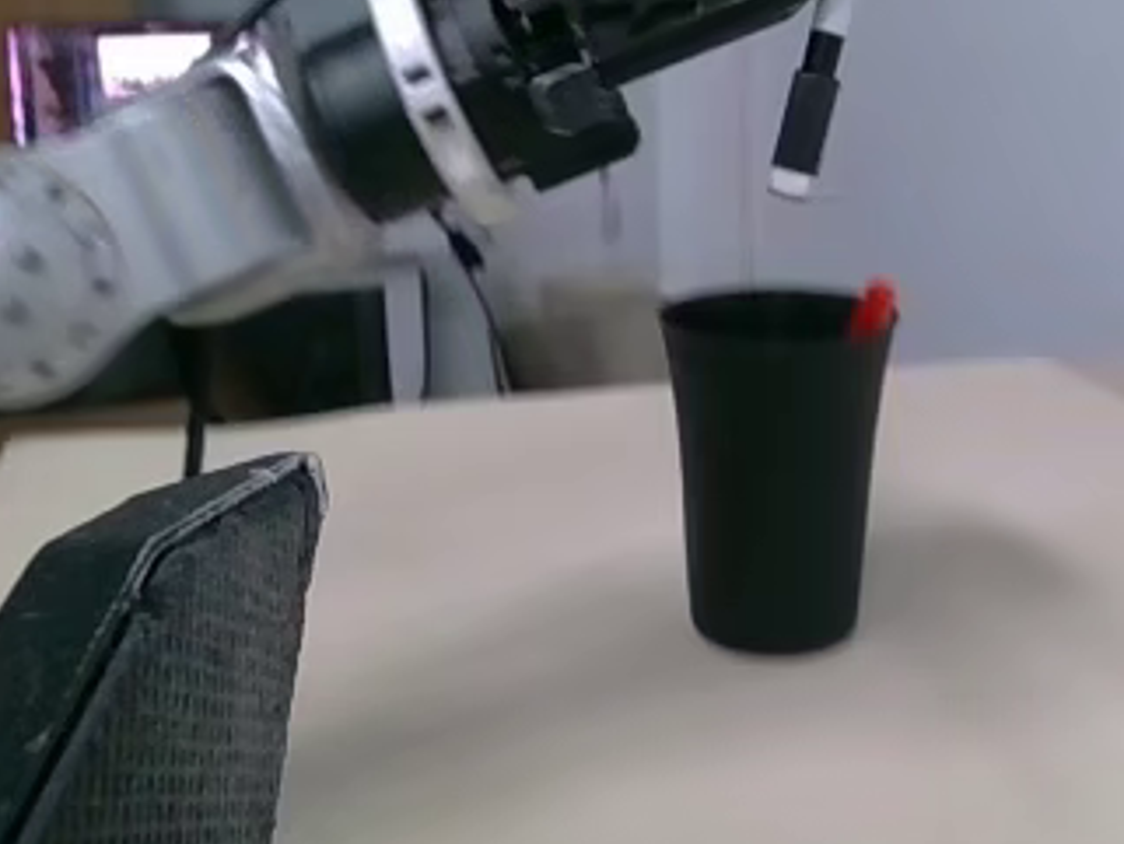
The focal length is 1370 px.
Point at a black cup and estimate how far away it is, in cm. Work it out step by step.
Position in the image: (779, 527)
Edge pixels: (684, 472), (870, 472)
Size in pixels = 870 − 684 = 186 px
True size ≈ 6.4 cm
Distance from the camera = focal length × true size / size in pixels = 1370 × 6.4 / 186 = 47.1 cm
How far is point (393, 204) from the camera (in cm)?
34.0
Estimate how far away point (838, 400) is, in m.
0.449
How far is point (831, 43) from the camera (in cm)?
33.9
